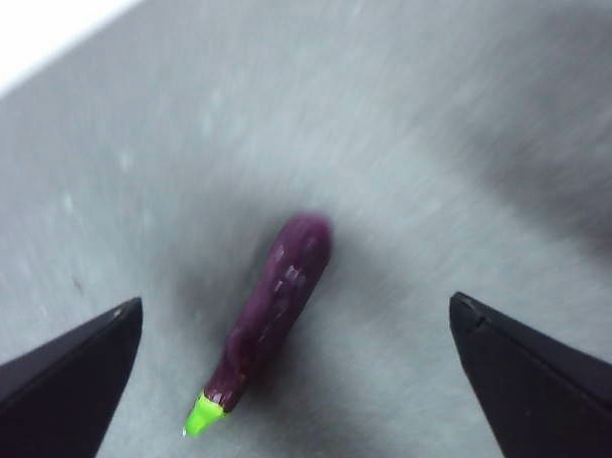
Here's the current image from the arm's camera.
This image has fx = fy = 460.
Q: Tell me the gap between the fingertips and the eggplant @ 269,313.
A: around 18.2cm
